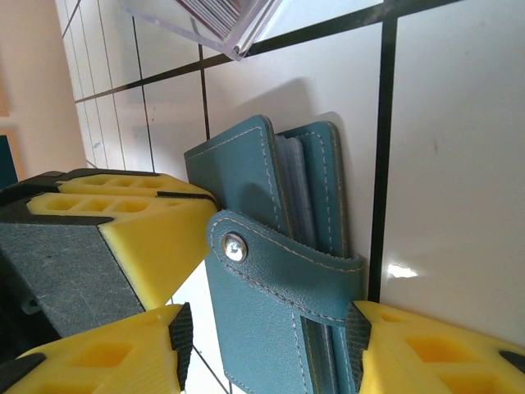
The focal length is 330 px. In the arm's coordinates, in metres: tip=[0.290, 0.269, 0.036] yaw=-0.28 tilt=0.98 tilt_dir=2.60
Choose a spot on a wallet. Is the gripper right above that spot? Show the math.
Wallet: pixel (285, 277)
Spot straight below the gripper: (289, 311)
Offset right in the picture ≈ 0.001 m
Offset up in the picture ≈ 0.013 m
Picture right, in the arm's axes = (cos(yaw), sin(yaw)) = (cos(-0.28), sin(-0.28)) = (0.961, -0.276)
Picture up, in the arm's axes = (-sin(yaw), cos(yaw)) = (0.276, 0.961)
Move = offset right · picture right + offset up · picture up = 0.001 · (0.961, -0.276) + 0.013 · (0.276, 0.961) = (0.005, 0.012) m
Goal = tip + move = (0.290, 0.269) + (0.005, 0.012) = (0.295, 0.281) m
Distance to move = √(0.005² + 0.012²) = 0.013 m
Lined up (within 0.02 m)? 0.013 < 0.02, so yes
